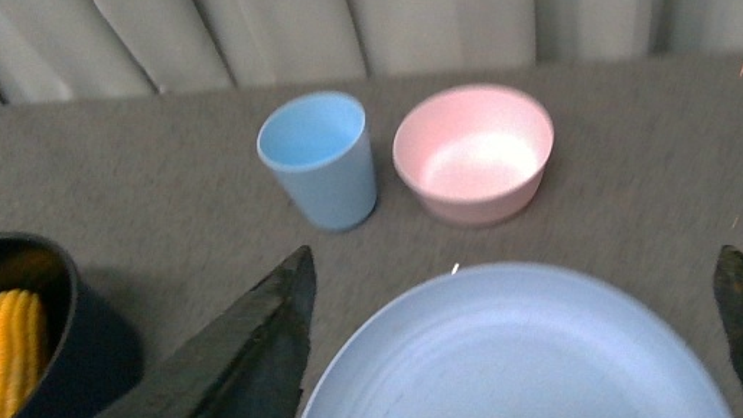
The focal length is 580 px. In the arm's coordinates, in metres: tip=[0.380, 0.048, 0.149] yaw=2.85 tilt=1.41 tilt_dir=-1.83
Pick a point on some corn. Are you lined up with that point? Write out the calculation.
Corn: pixel (19, 309)
Going straight down, the gripper lands: below the picture
Gap right in the picture ~ -0.336 m
Gap up in the picture ~ 0.150 m
Picture right, in the arm's axes = (cos(yaw), sin(yaw)) = (cos(2.85), sin(2.85)) = (-0.958, 0.287)
Picture up, in the arm's axes = (-sin(yaw), cos(yaw)) = (-0.287, -0.958)
Move = gap right * picture right + gap up * picture up = -0.336 * (-0.958, 0.287) + 0.150 * (-0.287, -0.958) = (0.279, -0.240) m
New position = tip + move = (0.380, 0.048) + (0.279, -0.240) = (0.659, -0.192) m
Length of the move = sqrt(0.279**2 + (-0.240)**2) = 0.368 m
Lined up (within 0.02 m)? 0.368 >= 0.02, so no
